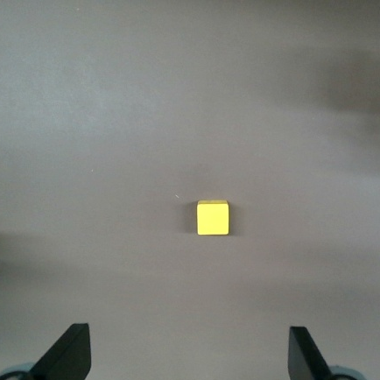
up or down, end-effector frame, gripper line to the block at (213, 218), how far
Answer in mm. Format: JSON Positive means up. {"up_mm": 5}
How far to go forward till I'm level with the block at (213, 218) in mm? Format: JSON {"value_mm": 378}
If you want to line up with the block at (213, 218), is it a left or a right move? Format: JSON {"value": "right"}
